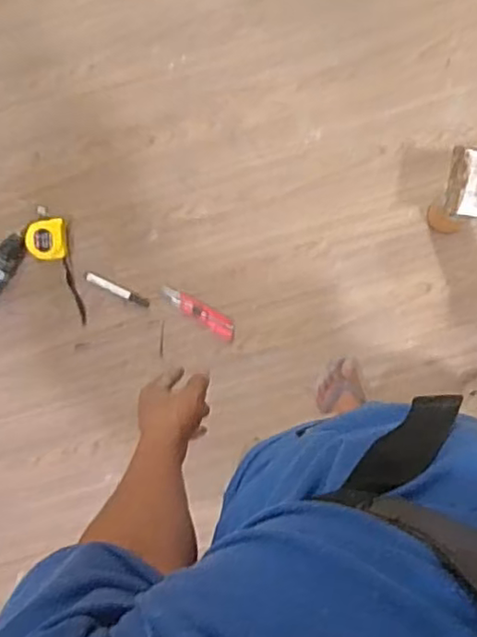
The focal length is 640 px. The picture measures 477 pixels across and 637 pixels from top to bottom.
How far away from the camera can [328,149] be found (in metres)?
1.332

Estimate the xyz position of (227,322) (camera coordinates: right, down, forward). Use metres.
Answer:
(-0.013, 0.016, 1.353)

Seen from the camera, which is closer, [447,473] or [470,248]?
[447,473]

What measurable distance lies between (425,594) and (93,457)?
1.199 m

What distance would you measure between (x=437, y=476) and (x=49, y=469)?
1181 millimetres

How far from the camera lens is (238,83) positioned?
1363 millimetres

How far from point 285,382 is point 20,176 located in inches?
25.99

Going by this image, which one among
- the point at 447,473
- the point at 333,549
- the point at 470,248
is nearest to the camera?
the point at 333,549

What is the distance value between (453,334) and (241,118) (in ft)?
2.001

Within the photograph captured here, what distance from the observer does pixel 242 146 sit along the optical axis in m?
1.355

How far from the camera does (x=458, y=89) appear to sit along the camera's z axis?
127.3cm

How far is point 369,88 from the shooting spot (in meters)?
1.318

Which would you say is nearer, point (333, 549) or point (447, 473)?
point (333, 549)

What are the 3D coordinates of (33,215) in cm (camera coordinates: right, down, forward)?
(-39.3, -19.4, 140.7)

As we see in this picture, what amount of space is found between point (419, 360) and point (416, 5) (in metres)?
0.699

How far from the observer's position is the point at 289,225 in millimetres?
1345

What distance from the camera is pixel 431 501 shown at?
1.073 ft

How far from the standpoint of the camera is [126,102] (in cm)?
139.7

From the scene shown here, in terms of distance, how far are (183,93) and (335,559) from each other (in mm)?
1255

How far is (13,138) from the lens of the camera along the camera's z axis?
1396mm

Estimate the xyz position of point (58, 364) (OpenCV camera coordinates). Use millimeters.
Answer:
(-351, 102, 1381)

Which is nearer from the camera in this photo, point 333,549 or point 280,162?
point 333,549

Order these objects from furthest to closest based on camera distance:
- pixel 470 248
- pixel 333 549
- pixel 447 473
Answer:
pixel 470 248, pixel 447 473, pixel 333 549
